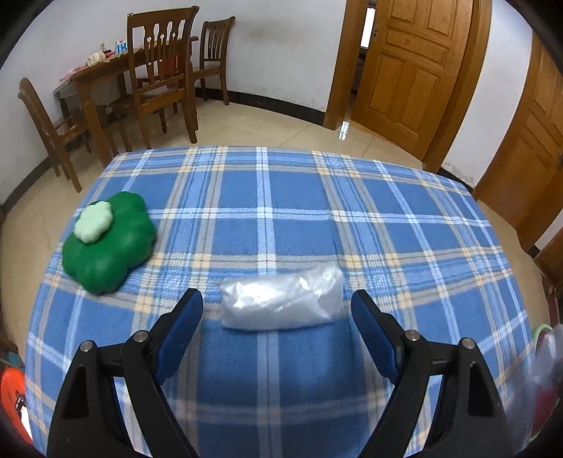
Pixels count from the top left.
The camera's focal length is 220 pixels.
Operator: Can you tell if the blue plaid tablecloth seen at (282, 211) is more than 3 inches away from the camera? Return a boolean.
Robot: true
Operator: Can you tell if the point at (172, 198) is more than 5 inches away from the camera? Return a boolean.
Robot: true
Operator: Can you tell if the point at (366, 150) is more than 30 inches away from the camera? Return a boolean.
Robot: true
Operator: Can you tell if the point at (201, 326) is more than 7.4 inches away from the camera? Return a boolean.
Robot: false
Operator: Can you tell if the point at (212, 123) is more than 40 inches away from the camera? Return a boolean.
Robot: true
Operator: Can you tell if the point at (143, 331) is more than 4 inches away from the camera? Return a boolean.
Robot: false
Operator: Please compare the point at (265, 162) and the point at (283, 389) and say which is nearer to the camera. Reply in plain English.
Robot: Between the point at (265, 162) and the point at (283, 389), the one closer to the camera is the point at (283, 389).
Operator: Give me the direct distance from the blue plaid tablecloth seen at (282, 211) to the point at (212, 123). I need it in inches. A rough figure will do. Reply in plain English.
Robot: The blue plaid tablecloth seen at (282, 211) and the point at (212, 123) are 65 inches apart.
